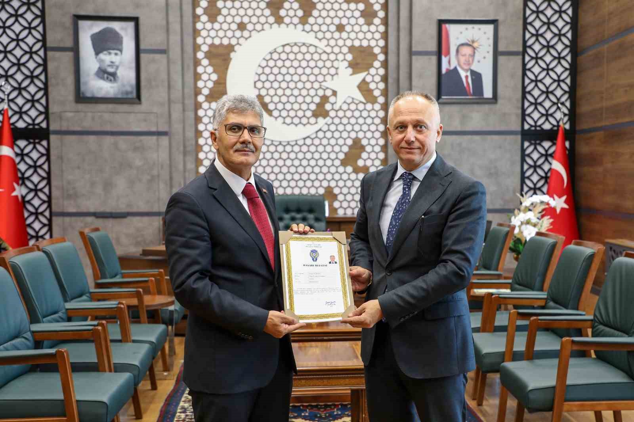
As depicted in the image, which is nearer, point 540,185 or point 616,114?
point 616,114

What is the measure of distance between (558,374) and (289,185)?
4.38 meters

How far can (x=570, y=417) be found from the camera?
318 centimetres

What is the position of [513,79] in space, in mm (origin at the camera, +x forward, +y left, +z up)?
(6266, -2351, 1569)

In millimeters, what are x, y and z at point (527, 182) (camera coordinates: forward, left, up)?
(6441, -2587, 353)

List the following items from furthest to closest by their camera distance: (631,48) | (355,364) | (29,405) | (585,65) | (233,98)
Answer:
(585,65) → (631,48) → (355,364) → (29,405) → (233,98)

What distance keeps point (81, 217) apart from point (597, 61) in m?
6.11

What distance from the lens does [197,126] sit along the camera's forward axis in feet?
20.5

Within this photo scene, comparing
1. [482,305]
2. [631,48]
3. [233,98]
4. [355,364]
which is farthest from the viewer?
[631,48]

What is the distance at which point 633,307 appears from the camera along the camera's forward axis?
2555mm

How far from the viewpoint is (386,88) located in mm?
6387

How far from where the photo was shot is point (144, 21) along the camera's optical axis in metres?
5.97

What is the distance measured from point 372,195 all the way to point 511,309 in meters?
3.26

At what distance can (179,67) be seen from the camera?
20.0 ft

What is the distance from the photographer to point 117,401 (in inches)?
95.2

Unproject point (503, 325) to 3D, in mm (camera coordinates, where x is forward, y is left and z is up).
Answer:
(3453, -1230, -753)

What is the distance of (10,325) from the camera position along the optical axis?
2.54 meters

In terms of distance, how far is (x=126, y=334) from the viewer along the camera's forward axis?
3.18m

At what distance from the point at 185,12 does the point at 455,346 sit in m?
5.51

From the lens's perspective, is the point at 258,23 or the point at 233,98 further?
the point at 258,23

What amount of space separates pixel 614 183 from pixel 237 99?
203 inches

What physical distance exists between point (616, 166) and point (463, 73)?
1964mm
